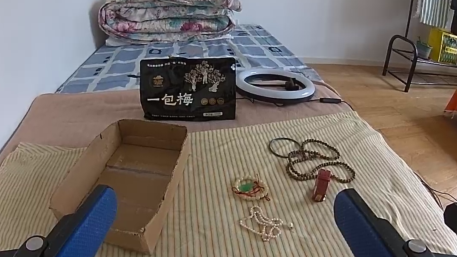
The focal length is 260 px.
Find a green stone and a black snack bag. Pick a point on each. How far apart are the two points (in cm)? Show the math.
Green stone: pixel (248, 187), depth: about 45.3 cm
Black snack bag: pixel (189, 88), depth: about 63.1 cm
Offset across the image: about 23.0 cm
Depth offset = 63.1 - 45.3 = 17.8 cm
Total distance = sqrt(offset across the image^2 + depth offset^2) = sqrt(23.0^2 + 17.8^2) = 29.1 cm
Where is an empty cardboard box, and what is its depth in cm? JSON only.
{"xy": [133, 182], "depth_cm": 44.6}
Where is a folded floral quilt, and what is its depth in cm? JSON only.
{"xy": [167, 10], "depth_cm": 125.6}
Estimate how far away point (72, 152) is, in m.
0.508
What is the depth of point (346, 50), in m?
2.016
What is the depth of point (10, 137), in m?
0.545
